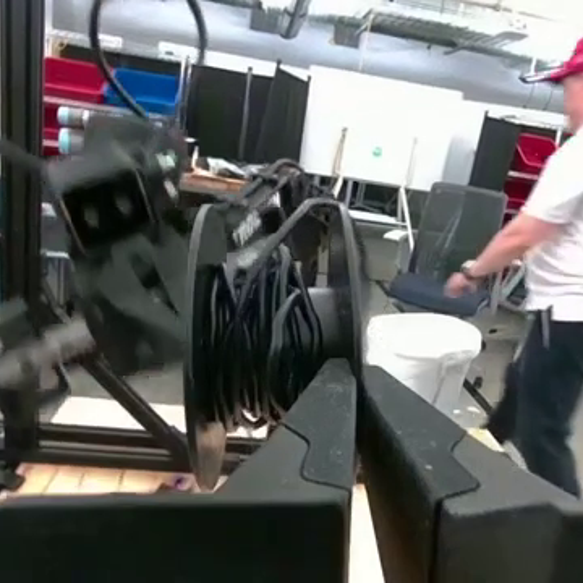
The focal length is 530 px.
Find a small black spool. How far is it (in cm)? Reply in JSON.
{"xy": [269, 324], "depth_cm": 11.9}
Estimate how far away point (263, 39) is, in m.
5.290
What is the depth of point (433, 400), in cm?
193.8
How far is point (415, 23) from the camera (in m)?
5.220
